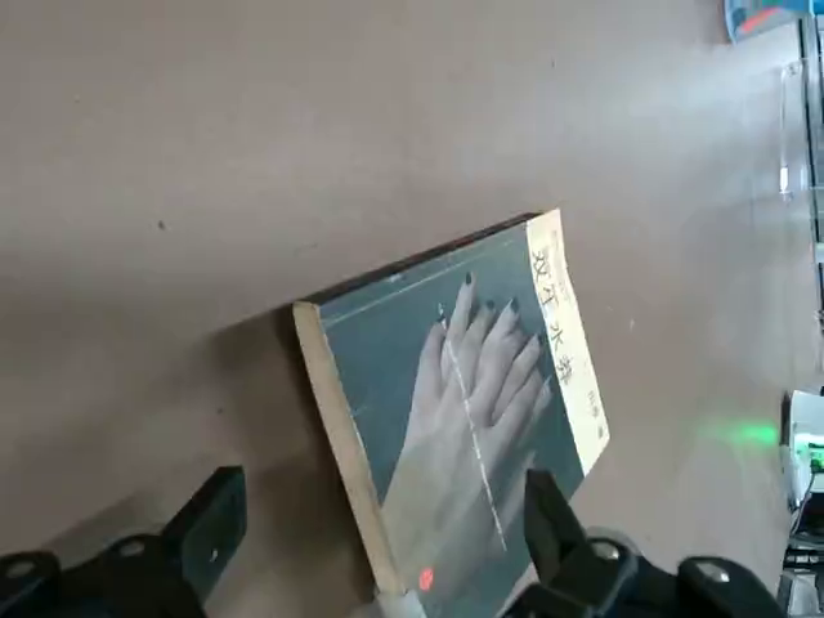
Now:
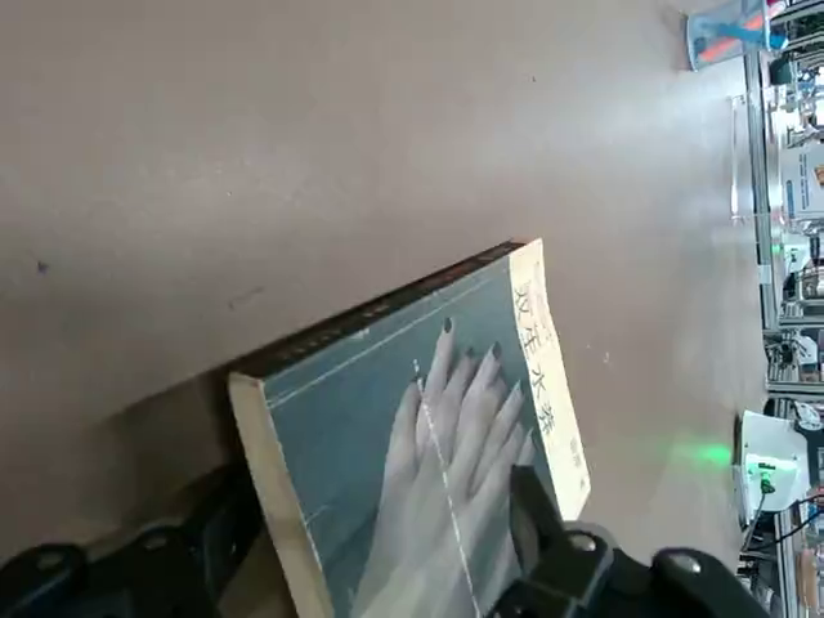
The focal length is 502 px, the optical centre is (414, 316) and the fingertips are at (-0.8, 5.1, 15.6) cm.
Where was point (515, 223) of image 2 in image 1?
[535, 196]
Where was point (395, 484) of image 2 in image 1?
[423, 401]
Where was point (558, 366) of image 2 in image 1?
[576, 324]
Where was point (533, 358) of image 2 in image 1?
[551, 315]
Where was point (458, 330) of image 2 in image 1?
[479, 284]
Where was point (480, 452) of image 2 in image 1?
[499, 389]
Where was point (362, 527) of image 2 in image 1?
[395, 429]
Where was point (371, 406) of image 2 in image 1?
[403, 336]
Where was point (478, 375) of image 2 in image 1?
[497, 323]
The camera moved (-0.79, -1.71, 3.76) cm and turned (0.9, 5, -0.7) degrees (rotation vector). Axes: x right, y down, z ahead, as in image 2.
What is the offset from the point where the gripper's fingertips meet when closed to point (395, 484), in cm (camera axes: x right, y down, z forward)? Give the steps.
In image 1: (423, 401)
Lens distortion: small
With the camera's turn undone = (423, 401) rotated by (-0.9, -5, 0.7) degrees = (378, 409)
Shift in y = 409 − 484 = -75 px
Pixels from centre = 409 − 316 = 93 px
Depth = (focal length × move down − pixels from centre × move ahead) / shift = (502 × (-1.71) − 93 × 3.76) / (-75) = (-858.42 − 349.68) / (-75) = -1208.1 / (-75) = 16.1 cm
Right of the camera = (x − centre x) × depth / focal length = (395 − 414) × 16.1 / 502 = -0.6 cm
Down from the camera = (y − centre y) × depth / focal length = (484 − 316) × 16.1 / 502 = 5.4 cm
From the fingertips = (right, down, depth) − fingertips = (-0.6, 5.4, 16.1) − (-0.8, 5.1, 15.6) = (0.2, 0.3, 0.5) cm
Is that point where the fingertips would close? yes
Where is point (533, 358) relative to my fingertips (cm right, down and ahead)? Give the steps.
In image 1: (551, 315)
Lens distortion: small
With the camera's turn undone = (551, 315) rotated by (-0.9, -5, 0.7) degrees = (505, 324)
Shift in y = 324 − 358 = -34 px
Pixels from centre = 324 − 316 = 8 px
Depth = (focal length × move down − pixels from centre × move ahead) / shift = (502 × (-1.71) − 8 × 3.76) / (-34) = (-858.42 − 30.08) / (-34) = -888.5 / (-34) = 26.1 cm
Right of the camera = (x − centre x) × depth / focal length = (533 − 414) × 26.1 / 502 = 6.2 cm
Down from the camera = (y − centre y) × depth / focal length = (358 − 316) × 26.1 / 502 = 2.2 cm
From the fingertips = (right, down, depth) − fingertips = (6.2, 2.2, 26.1) − (-0.8, 5.1, 15.6) = (7.0, -2.9, 10.5) cm
Is that point where the fingertips would close? no
